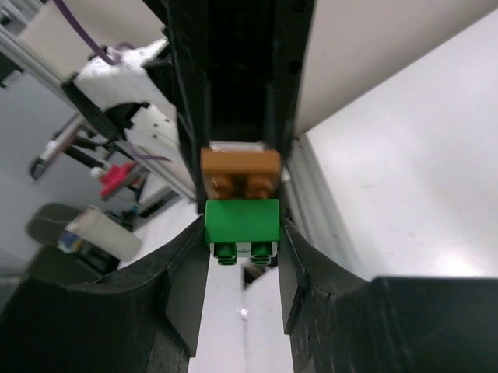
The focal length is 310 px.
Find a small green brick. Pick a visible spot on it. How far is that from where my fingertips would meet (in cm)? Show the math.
Where the fingertips would meet: at (243, 223), depth ≈ 14.9 cm
Small green brick: at (234, 221), depth ≈ 13.0 cm
Ahead = object depth − fingertip depth = 13.0 − 14.9 = -1.9 cm
Right of the fingertips ≈ -0.3 cm
Down from the fingertips ≈ -0.3 cm
Distance = √(ahead² + right² + down²) = √((-1.9)² + (-0.3)² + (-0.3)²) = 1.9 cm
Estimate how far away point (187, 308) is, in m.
0.10
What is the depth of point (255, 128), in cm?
21.4
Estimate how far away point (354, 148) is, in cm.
61.5
